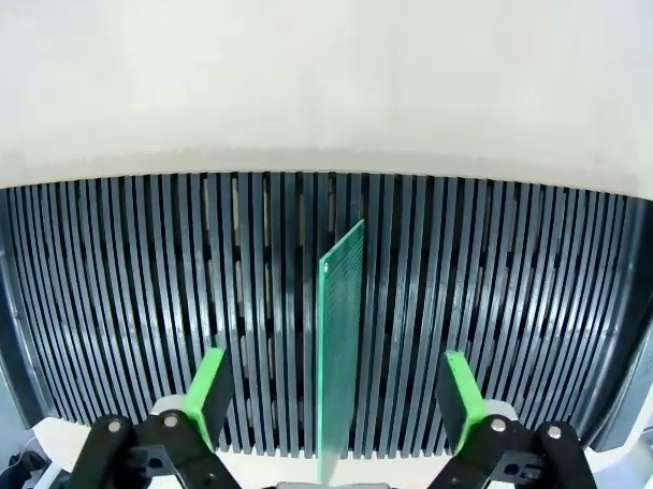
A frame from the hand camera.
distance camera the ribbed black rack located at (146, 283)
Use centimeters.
19.5cm.
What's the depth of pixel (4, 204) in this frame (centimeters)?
18.4cm.
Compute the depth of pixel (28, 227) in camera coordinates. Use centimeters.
19.1cm.
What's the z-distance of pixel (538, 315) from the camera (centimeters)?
19.6cm.
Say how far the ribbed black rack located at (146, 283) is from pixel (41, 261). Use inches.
3.1in.
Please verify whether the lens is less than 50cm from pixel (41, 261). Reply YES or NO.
YES.
